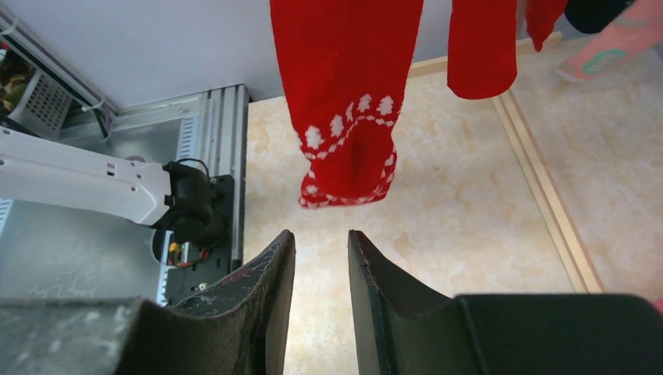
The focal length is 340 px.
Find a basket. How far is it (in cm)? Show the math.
Location: (40, 111)
Edges: (23, 93), (64, 118)
Size in the image = sqrt((64 - 23)**2 + (118 - 93)**2) = 48 px
Real size ~ 9.1 cm
Distance = focal length * real size / size in the image = 340 * 9.1 / 48 = 64.5 cm
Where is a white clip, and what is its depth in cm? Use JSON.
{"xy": [98, 105], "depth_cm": 66.8}
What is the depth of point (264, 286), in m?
0.09
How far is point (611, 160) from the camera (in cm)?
48.2
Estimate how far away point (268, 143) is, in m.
0.61
